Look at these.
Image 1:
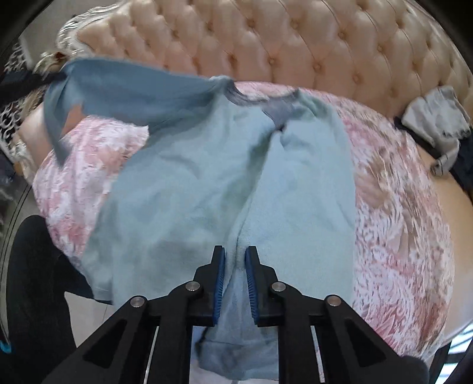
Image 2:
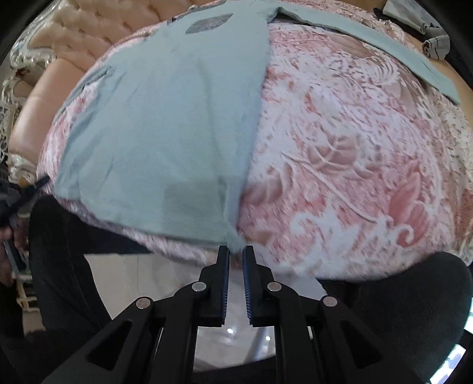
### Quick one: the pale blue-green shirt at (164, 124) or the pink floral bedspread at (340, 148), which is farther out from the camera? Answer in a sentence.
Looking at the pink floral bedspread at (340, 148) and the pale blue-green shirt at (164, 124), the one further back is the pale blue-green shirt.

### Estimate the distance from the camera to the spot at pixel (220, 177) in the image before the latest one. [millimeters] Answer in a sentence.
Relative to the camera, the spot at pixel (220, 177) in the image before the latest one sits at a depth of 196 mm.

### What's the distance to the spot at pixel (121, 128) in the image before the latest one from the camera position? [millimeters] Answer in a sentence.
From where the picture was taken, the spot at pixel (121, 128) in the image before the latest one is about 349 mm away.

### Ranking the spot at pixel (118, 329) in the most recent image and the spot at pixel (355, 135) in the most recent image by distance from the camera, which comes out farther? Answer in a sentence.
Of the spot at pixel (118, 329) in the most recent image and the spot at pixel (355, 135) in the most recent image, the camera is farther from the spot at pixel (355, 135) in the most recent image.

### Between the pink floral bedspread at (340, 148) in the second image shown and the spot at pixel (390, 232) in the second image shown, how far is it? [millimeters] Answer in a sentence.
The spot at pixel (390, 232) in the second image shown and the pink floral bedspread at (340, 148) in the second image shown sit about 60 mm from each other.

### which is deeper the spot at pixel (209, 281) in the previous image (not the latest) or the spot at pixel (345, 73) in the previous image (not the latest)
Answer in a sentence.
Checking the spot at pixel (209, 281) in the previous image (not the latest) against the spot at pixel (345, 73) in the previous image (not the latest), the farther from the camera turns out to be the spot at pixel (345, 73) in the previous image (not the latest).

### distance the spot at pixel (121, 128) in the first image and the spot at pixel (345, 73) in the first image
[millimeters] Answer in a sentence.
Going straight from the spot at pixel (121, 128) in the first image to the spot at pixel (345, 73) in the first image covers 640 mm.

